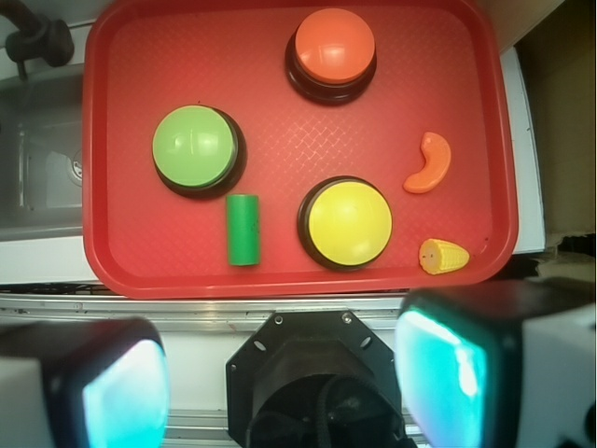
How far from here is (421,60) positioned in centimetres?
30.2

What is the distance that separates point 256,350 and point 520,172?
31.9 centimetres

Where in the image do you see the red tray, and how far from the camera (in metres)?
(120, 113), 0.296 metres

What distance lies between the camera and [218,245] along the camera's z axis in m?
0.29

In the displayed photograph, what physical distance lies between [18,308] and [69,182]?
0.460 feet

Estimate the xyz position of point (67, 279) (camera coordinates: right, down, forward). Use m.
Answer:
(-0.213, 0.050, 0.291)

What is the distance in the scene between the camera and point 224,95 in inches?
11.69

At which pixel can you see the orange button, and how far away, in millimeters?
[334, 50], 263 millimeters

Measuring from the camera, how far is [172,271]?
0.953ft

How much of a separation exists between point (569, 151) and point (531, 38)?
5.23 inches

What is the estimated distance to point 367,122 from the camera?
298 mm

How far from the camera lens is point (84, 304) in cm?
28.9

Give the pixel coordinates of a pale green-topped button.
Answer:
(194, 148)

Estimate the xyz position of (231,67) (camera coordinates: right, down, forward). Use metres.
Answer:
(-0.051, -0.159, 0.298)

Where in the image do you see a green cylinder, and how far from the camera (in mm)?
(244, 229), 273 mm

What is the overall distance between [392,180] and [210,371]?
25.3cm

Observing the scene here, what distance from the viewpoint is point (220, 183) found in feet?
0.91

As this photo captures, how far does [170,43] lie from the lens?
29.9 centimetres

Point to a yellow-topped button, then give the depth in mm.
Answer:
[348,222], 260 mm
